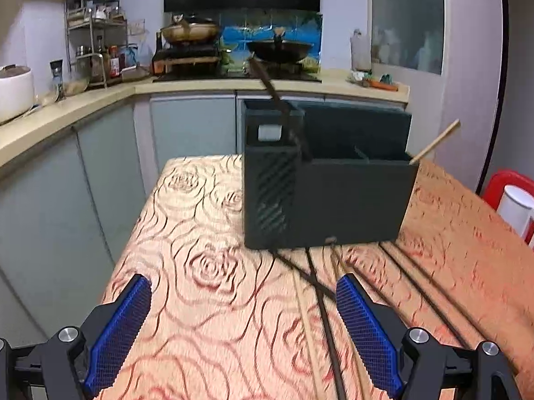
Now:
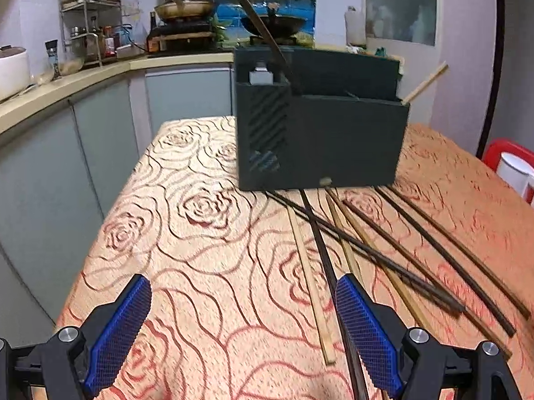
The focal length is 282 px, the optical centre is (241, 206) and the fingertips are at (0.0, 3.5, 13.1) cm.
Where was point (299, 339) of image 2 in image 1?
out of view
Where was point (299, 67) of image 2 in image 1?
[309, 126]
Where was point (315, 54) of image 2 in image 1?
[326, 112]
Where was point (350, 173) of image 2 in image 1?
[355, 232]
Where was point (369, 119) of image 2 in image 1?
[378, 180]
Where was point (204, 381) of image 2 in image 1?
out of view
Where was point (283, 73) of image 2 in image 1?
[292, 131]
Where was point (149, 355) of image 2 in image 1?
out of view
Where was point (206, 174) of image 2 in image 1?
[212, 227]
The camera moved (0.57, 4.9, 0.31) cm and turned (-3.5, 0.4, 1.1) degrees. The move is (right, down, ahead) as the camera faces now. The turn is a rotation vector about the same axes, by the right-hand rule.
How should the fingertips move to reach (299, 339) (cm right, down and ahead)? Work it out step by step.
Match in image 1: out of view, so can't triangulate
Estimated depth ~ 17.4 cm
Right of the camera ~ 4.0 cm
Down from the camera ~ 9.1 cm
From the fingertips = (right, down, depth) - fingertips = (4.0, 9.1, 17.4) - (0.0, 3.5, 13.1) = (4.0, 5.6, 4.3) cm
Between the fingers? no
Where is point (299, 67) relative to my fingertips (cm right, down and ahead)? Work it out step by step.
Match in image 1: (309, 126)
Lens distortion: too large to triangulate
Estimated depth ~ 28.7 cm
Right of the camera ~ 6.6 cm
Down from the camera ~ -15.8 cm
From the fingertips = (right, down, depth) - fingertips = (6.6, -15.8, 28.7) - (0.0, 3.5, 13.1) = (6.6, -19.3, 15.6) cm
Between the fingers? no
